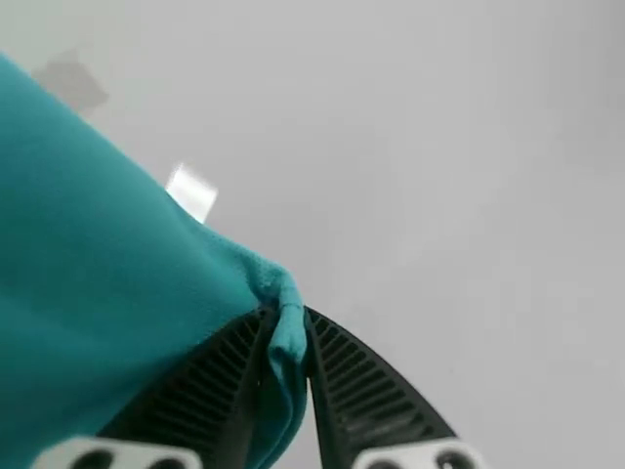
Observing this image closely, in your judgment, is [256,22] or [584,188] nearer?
[256,22]

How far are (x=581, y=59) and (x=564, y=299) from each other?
0.717 ft

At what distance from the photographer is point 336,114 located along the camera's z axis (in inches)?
12.72

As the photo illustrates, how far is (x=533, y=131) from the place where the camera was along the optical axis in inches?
14.94

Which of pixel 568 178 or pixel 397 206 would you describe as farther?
pixel 568 178

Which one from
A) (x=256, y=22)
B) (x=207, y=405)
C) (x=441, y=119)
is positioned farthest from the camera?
(x=441, y=119)

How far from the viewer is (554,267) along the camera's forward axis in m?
0.377

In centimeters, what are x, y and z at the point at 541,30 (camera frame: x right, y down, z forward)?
(19.4, -18.1, 39.1)

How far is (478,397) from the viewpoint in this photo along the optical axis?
1.138 ft

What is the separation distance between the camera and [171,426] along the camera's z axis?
83 mm

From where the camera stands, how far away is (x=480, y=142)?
1.190ft

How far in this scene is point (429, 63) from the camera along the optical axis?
352 mm

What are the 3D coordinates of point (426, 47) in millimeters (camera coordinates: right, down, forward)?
(83, -150, 353)

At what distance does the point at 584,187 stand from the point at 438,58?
0.175 metres

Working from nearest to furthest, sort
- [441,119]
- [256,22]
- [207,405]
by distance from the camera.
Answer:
1. [207,405]
2. [256,22]
3. [441,119]

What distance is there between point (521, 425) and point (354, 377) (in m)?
0.327

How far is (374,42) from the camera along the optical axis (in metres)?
0.340

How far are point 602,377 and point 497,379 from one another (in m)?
0.108

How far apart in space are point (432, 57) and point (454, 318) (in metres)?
0.208

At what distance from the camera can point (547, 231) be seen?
0.377 m

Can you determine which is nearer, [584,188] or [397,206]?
[397,206]

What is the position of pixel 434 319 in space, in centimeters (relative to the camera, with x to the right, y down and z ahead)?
(8.6, 6.4, 33.9)

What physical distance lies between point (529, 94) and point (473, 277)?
16.8cm
